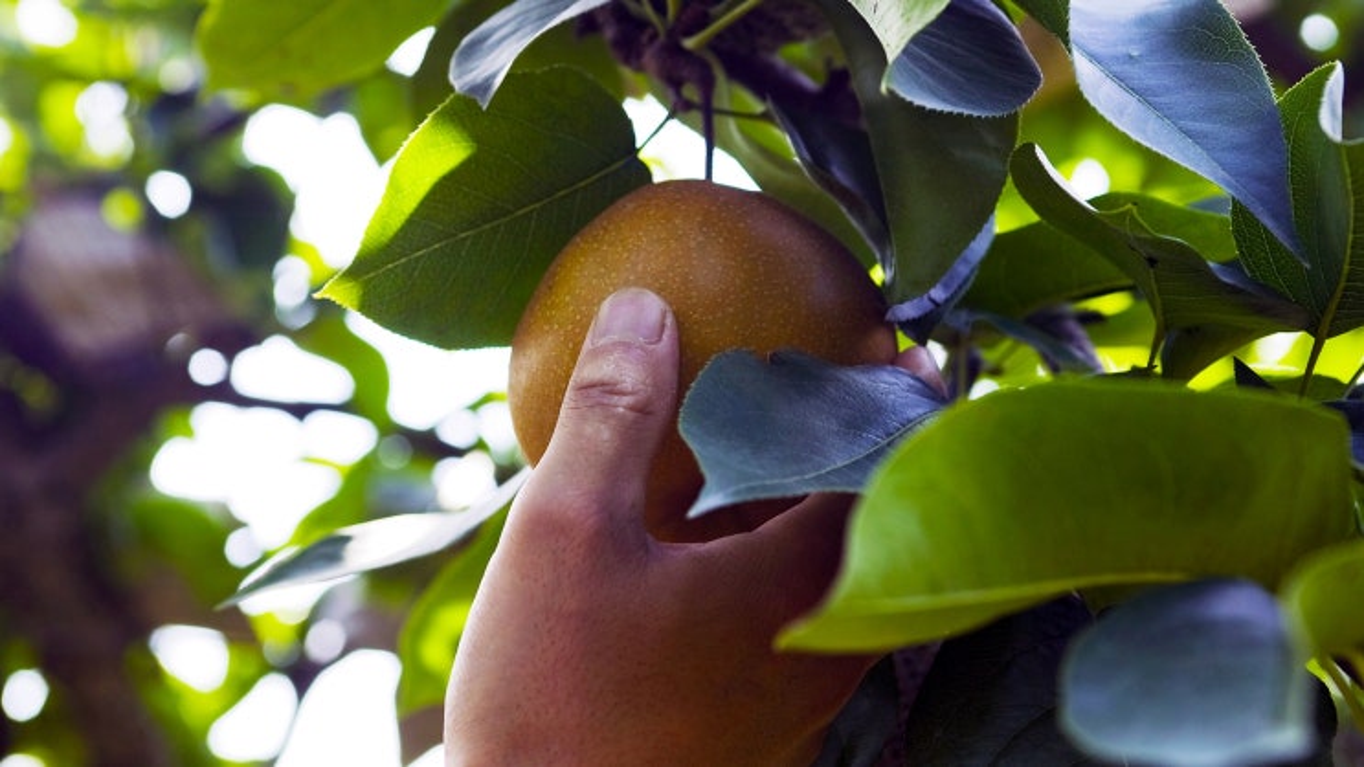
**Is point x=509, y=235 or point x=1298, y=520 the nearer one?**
point x=1298, y=520

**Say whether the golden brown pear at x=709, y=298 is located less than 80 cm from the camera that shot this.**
yes

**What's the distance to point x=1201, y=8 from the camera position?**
53.1 cm

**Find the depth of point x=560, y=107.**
59.2 cm

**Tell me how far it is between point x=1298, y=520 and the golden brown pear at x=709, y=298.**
16.2 cm

